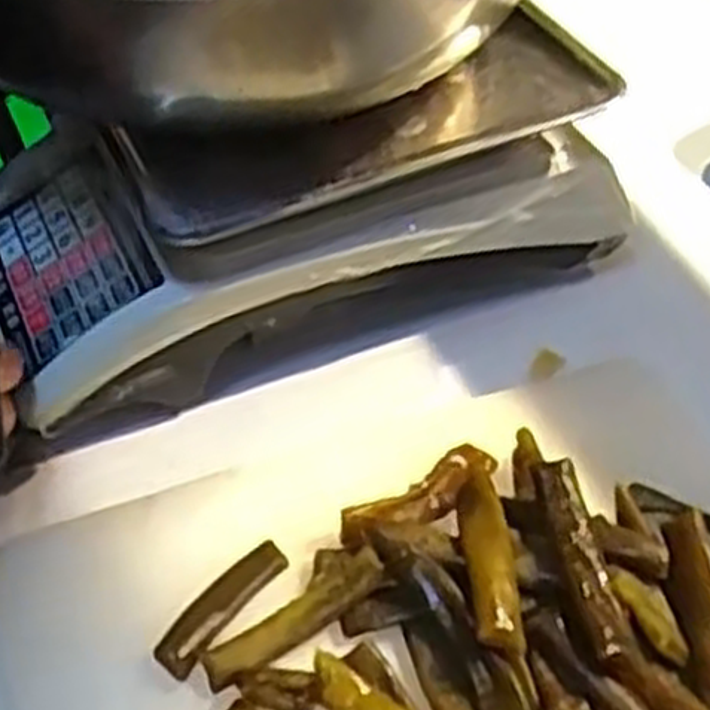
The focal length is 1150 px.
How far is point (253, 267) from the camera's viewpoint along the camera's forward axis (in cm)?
53.5

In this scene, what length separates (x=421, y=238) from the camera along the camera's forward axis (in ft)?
1.83

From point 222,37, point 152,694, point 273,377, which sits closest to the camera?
point 152,694

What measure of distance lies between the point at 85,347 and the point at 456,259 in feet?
0.62

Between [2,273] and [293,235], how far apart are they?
160mm

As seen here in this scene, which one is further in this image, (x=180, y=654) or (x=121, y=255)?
(x=121, y=255)

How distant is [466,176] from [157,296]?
0.16 meters

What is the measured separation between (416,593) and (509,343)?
18.4cm

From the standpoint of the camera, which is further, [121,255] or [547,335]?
[547,335]

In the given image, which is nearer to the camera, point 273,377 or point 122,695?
point 122,695

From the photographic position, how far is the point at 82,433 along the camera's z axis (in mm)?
549

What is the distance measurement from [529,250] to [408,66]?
5.24 inches

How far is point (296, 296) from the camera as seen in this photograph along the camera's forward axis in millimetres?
549

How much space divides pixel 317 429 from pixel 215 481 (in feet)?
0.19

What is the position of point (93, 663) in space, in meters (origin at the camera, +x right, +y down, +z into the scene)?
(-0.105, 0.123, 0.461)

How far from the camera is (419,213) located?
549 millimetres

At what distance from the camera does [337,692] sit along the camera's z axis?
1.435 ft

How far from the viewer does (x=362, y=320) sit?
23.39 inches

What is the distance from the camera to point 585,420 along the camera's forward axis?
565 mm

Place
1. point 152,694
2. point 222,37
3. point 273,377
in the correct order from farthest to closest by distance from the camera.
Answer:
point 273,377, point 222,37, point 152,694

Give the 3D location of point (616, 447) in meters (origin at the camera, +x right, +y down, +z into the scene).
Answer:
(0.120, 0.042, 0.552)

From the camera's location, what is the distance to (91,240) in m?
0.56

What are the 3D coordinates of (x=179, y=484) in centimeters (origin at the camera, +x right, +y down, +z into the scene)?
(-8.1, 6.0, 53.0)
